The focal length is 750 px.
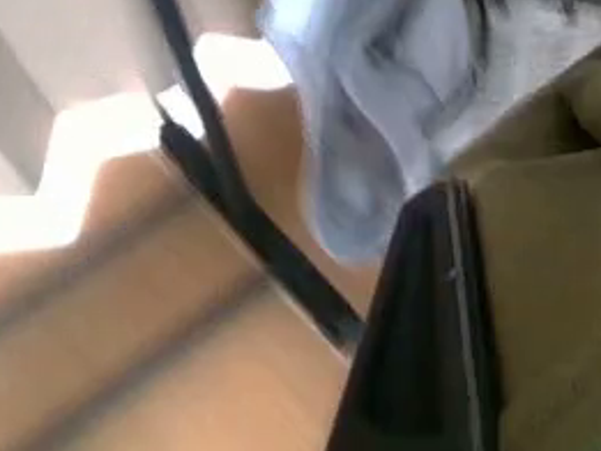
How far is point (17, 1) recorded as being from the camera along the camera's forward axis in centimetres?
80.0

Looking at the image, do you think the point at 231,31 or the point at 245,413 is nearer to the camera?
the point at 245,413

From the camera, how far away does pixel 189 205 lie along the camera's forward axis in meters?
0.92

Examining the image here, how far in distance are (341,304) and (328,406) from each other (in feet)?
0.36

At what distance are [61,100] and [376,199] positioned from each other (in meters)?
0.57

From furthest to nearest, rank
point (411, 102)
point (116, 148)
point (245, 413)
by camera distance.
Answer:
point (116, 148) → point (245, 413) → point (411, 102)

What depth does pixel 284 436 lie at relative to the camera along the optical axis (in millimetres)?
771

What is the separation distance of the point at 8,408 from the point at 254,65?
1.656 ft

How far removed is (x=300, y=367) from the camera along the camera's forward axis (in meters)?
0.80

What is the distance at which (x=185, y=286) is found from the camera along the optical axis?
2.846 feet

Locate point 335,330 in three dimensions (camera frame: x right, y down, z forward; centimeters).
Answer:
(3.9, 11.2, 80.9)

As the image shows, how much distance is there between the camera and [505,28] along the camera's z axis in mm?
435

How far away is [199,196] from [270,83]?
7.46 inches

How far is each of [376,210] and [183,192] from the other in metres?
0.48

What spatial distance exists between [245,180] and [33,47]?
0.27 m

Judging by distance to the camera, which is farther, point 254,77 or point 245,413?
point 254,77

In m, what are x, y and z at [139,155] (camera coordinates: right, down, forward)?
(-0.194, -0.087, 0.967)

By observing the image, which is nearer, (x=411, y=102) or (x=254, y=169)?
(x=411, y=102)

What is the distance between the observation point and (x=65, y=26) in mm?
852

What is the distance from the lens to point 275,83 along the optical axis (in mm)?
1002

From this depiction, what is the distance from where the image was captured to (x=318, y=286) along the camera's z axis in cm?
83.1

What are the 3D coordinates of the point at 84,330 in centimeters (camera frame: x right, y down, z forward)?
(-23.1, 11.4, 85.9)

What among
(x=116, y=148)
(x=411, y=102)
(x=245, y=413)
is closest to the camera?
(x=411, y=102)
